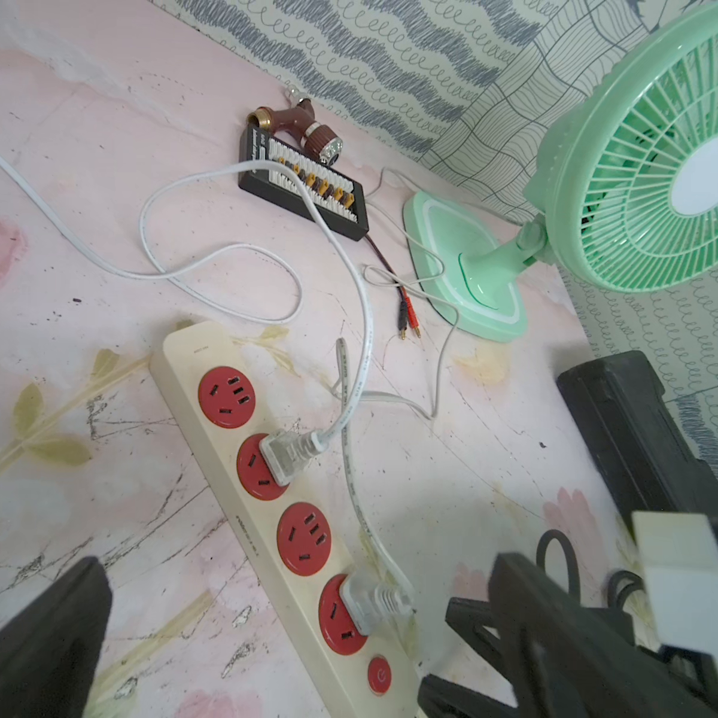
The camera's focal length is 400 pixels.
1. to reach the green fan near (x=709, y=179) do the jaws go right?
Yes
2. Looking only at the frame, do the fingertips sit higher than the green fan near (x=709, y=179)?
No
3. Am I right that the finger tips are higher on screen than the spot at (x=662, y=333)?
No
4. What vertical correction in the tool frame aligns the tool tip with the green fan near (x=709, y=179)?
5.5 cm up
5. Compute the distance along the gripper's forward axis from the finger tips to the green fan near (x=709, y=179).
29.1 cm
